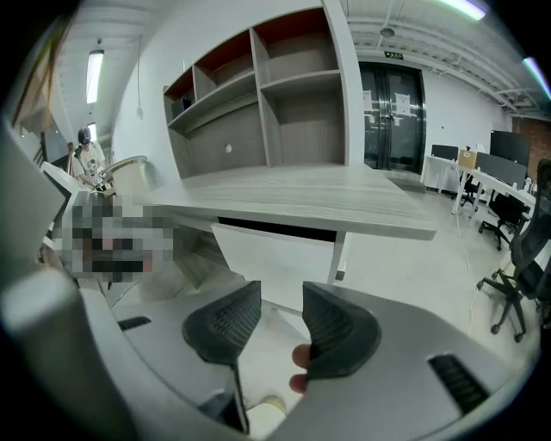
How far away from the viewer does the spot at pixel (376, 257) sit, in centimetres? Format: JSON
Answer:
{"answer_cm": 84.1}
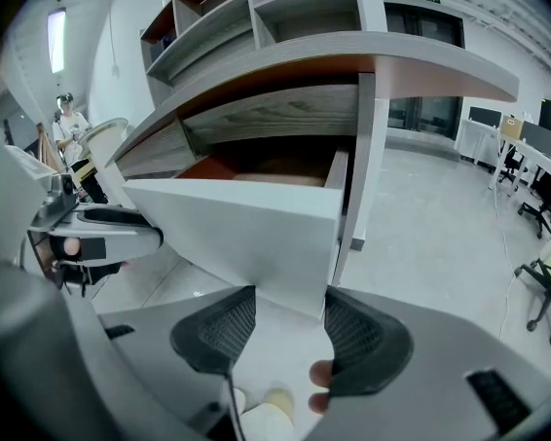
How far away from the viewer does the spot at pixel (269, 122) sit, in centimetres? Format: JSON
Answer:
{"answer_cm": 12.7}
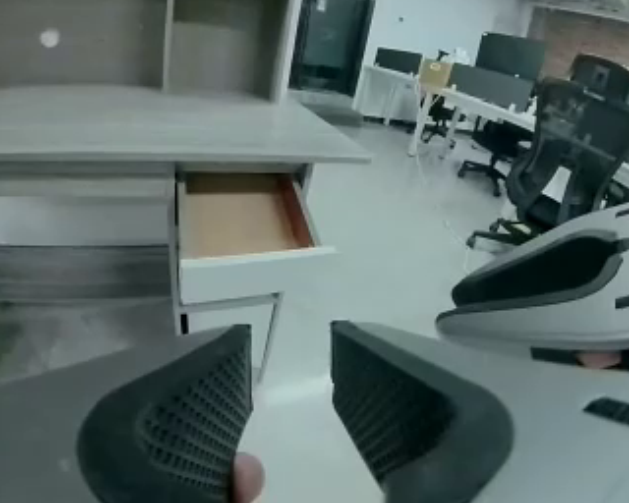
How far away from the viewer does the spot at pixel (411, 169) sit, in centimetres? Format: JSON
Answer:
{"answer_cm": 252.5}
